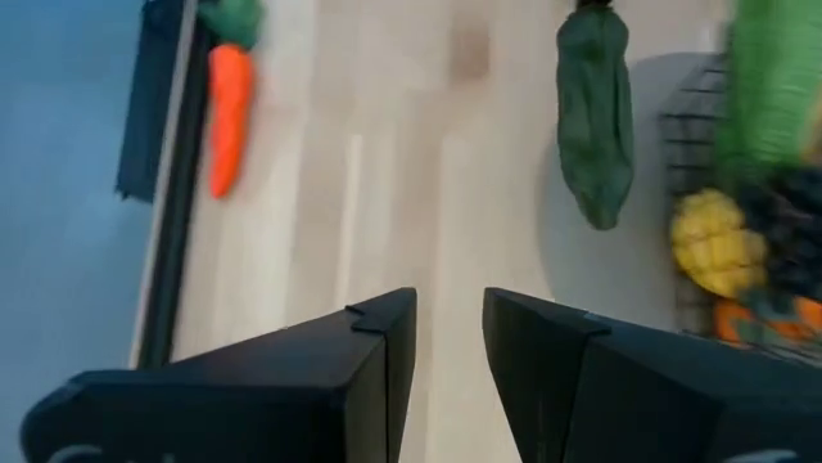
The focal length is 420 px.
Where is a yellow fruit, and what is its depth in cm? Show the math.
Pixel: (721, 251)
Edges: (681, 202), (749, 287)
Apparent span = sqrt((749 - 681)^2 + (287 - 202)^2) = 109 px
True span: about 9.6 cm
Depth = focal length * true span / apparent span = 420 * 9.6 / 109 = 37.0 cm
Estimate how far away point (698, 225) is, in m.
0.377
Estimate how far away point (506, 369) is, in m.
0.089
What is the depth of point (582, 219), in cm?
42.2
